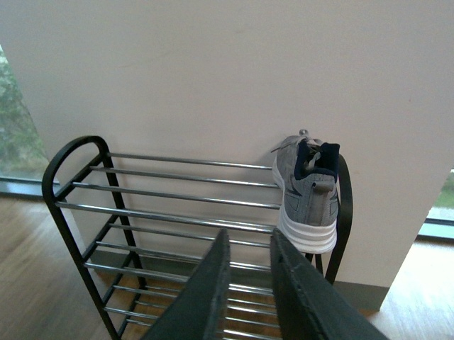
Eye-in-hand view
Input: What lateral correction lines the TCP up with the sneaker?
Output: 8.6cm right
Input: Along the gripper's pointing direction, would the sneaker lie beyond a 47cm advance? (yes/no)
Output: no
